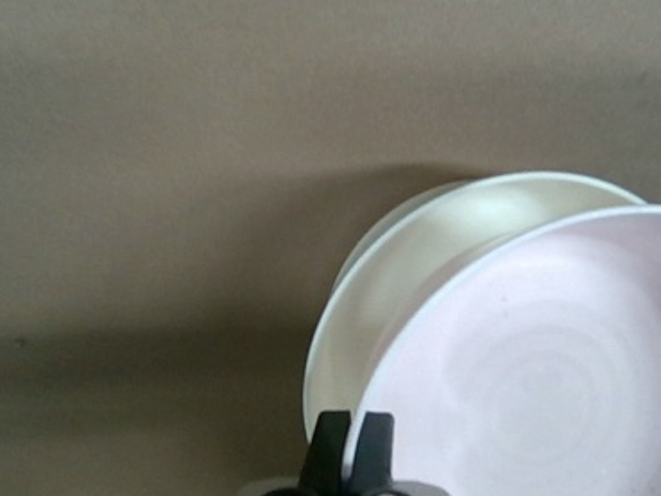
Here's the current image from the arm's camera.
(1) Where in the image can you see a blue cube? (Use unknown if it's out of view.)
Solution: unknown
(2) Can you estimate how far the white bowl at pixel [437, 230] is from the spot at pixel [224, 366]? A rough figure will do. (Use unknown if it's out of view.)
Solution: around 8cm
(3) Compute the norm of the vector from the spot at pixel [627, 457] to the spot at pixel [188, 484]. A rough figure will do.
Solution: around 13cm
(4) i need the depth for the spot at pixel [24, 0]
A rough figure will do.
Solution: around 18cm
